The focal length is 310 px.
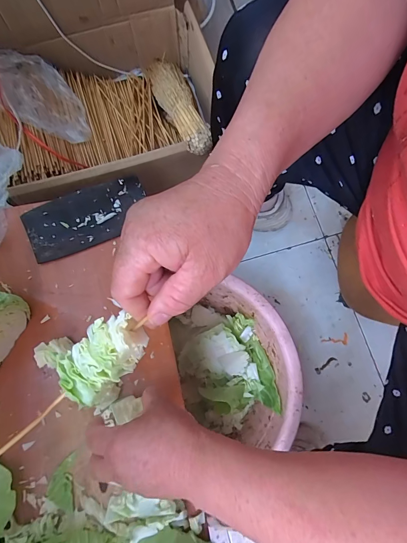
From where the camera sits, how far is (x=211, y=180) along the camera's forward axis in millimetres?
198

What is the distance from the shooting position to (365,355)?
67.0 cm

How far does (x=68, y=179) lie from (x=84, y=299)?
221mm

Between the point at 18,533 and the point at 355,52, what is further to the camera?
the point at 18,533

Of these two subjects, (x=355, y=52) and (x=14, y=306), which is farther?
(x=14, y=306)

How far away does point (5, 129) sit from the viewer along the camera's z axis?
509mm

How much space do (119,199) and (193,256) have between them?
290 mm

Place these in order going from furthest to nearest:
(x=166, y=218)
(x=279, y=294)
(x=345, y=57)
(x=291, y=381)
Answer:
1. (x=279, y=294)
2. (x=291, y=381)
3. (x=345, y=57)
4. (x=166, y=218)

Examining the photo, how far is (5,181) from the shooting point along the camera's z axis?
0.372m

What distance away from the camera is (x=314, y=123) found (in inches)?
8.99

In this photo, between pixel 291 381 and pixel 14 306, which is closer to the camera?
pixel 14 306

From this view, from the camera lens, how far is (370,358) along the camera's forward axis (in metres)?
0.669

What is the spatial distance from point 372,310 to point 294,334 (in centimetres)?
16.3

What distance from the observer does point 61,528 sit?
345mm

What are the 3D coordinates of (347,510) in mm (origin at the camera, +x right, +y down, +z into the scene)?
(85, 141, 183)

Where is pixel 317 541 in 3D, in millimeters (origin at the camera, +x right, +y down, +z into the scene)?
(67, 159, 182)

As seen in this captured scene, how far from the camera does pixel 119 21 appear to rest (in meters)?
0.559

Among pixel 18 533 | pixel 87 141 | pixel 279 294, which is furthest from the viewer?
pixel 279 294

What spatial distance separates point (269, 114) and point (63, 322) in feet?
1.131

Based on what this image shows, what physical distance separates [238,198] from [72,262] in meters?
0.299

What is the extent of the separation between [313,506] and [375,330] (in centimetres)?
58.1

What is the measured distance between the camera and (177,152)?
0.528 metres

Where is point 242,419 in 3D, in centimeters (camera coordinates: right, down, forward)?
(7.5, 28.7, 59.7)
